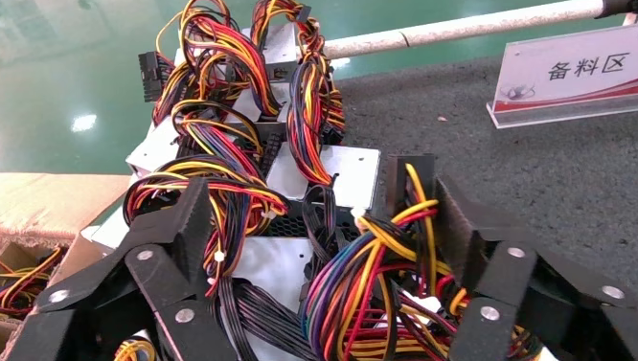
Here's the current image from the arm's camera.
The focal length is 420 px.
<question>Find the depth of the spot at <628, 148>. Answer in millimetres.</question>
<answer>488</answer>
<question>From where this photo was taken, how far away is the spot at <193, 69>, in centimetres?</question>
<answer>40.8</answer>
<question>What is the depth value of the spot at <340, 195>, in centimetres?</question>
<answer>32.7</answer>
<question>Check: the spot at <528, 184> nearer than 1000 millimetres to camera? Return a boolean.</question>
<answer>true</answer>
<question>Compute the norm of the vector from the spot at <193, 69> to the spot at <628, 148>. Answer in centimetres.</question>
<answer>48.5</answer>
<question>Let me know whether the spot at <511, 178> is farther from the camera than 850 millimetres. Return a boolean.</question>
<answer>false</answer>
